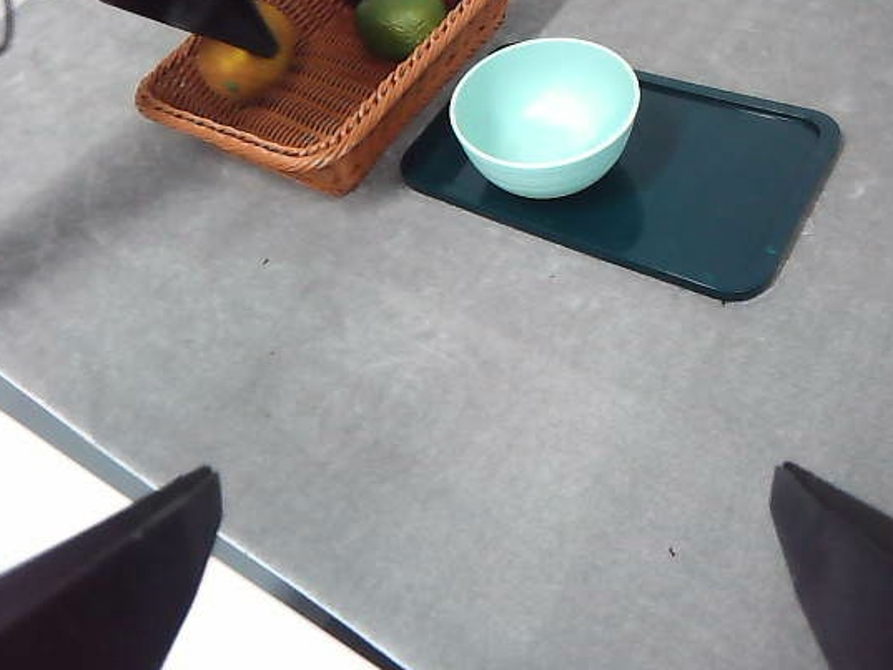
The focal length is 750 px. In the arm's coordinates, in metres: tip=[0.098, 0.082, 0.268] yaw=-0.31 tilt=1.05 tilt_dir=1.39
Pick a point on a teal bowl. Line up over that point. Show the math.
Teal bowl: pixel (542, 112)
Spot straight below the gripper: below the image
Offset right in the image ≈ -0.015 m
Offset up in the image ≈ 0.377 m
Image right, in the arm's axes = (cos(yaw), sin(yaw)) = (cos(-0.31), sin(-0.31)) = (0.952, -0.305)
Image up, in the arm's axes = (-sin(yaw), cos(yaw)) = (0.305, 0.952)
Move = offset right · image right + offset up · image up = -0.015 · (0.952, -0.305) + 0.377 · (0.305, 0.952) = (0.101, 0.363) m
Target = tip + move = (0.098, 0.082) + (0.101, 0.363) = (0.199, 0.445) m
Distance to move = √(0.101² + 0.363²) = 0.377 m
Lined up already (within 0.02 m)? 0.377 ≥ 0.02, so no
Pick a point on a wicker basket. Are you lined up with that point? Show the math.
Wicker basket: pixel (379, 93)
Spot straight below the gripper: below the image
Offset right in the image ≈ -0.117 m
Offset up in the image ≈ 0.365 m
Image right, in the arm's axes = (cos(yaw), sin(yaw)) = (cos(-0.31), sin(-0.31)) = (0.952, -0.305)
Image up, in the arm's axes = (-sin(yaw), cos(yaw)) = (0.305, 0.952)
Move = offset right · image right + offset up · image up = -0.117 · (0.952, -0.305) + 0.365 · (0.305, 0.952) = (0.000, 0.383) m
Target = tip + move = (0.098, 0.082) + (0.000, 0.383) = (0.098, 0.465) m
Distance to move = √(0.000² + 0.383²) = 0.383 m
Lined up (within 0.02 m)? 0.383 ≥ 0.02, so no
